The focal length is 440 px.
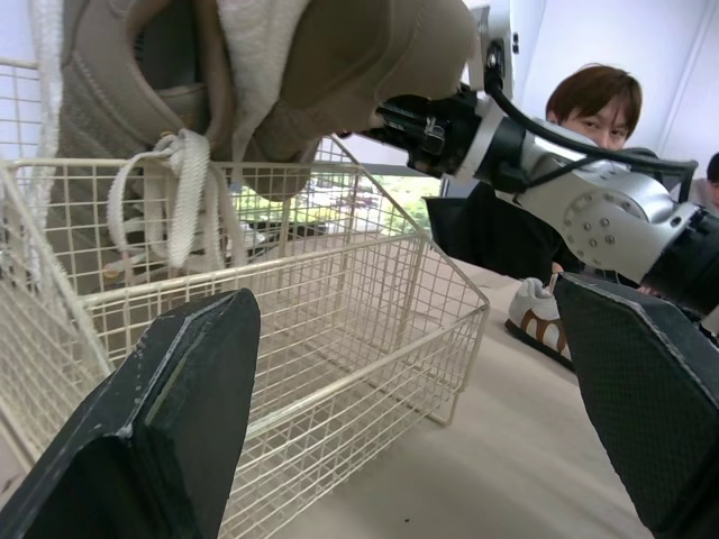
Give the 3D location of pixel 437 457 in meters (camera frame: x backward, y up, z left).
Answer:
(-0.312, -0.136, -0.051)

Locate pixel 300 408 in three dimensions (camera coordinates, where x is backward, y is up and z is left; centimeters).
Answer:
(-17.0, -5.5, 2.4)

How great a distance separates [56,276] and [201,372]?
0.413ft

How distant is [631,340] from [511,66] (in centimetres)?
22.6

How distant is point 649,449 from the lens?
6.8cm

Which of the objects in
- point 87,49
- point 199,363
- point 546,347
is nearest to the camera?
point 199,363

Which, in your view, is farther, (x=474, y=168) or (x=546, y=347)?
(x=546, y=347)

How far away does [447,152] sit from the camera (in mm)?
282

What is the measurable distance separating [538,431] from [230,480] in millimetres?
339

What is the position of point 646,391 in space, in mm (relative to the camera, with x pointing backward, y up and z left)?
(-69, -20, -43)

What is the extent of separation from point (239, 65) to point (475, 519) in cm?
28.1

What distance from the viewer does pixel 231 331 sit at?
8.0cm

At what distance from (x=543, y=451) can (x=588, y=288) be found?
0.983 ft

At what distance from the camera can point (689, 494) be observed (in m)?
0.061

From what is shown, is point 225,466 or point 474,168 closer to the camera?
point 225,466

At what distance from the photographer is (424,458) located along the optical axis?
30.9cm

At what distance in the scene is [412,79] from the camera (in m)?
0.221

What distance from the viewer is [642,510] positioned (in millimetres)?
70

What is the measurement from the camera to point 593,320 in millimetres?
83

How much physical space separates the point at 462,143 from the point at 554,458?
0.782 feet

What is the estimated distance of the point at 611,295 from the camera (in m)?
0.079

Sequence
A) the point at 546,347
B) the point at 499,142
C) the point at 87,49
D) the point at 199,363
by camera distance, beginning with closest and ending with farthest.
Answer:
1. the point at 199,363
2. the point at 87,49
3. the point at 499,142
4. the point at 546,347

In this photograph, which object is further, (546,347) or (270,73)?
(546,347)
